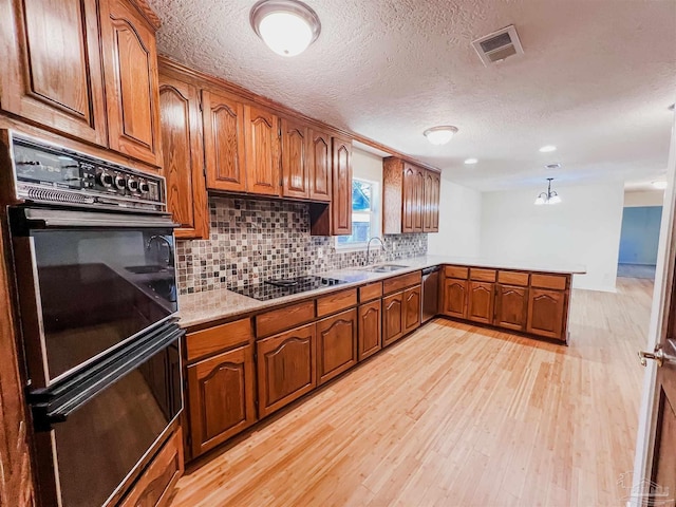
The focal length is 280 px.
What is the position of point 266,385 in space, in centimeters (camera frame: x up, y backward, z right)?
(-89, -188, -48)

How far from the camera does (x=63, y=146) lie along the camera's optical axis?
855 mm

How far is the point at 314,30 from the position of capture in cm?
131

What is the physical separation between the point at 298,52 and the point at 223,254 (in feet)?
4.87

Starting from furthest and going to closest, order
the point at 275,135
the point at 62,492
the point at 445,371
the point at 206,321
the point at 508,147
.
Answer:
the point at 508,147
the point at 445,371
the point at 275,135
the point at 206,321
the point at 62,492

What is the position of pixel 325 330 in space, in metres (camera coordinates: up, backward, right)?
(-0.63, -2.26, -0.10)

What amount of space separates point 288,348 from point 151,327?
0.98 metres

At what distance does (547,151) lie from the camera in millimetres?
3426

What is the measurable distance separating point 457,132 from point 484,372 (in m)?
2.36

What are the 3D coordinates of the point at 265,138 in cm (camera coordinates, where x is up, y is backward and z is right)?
(87, -209, -55)

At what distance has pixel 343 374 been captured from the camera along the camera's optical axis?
2.58m

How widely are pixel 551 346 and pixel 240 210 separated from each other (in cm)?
369

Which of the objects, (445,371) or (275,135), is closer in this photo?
(275,135)

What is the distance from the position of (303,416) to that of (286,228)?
1589mm

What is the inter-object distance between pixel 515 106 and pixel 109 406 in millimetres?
3031

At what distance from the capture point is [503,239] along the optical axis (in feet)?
23.9

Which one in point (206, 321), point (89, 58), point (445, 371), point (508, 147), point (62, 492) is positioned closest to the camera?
point (62, 492)

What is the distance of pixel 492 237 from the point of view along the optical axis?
293 inches

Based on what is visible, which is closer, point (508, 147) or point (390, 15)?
point (390, 15)

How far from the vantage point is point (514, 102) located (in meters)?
2.11

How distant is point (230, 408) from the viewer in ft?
5.58

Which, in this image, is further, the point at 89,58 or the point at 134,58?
the point at 134,58

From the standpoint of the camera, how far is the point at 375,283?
2.78m
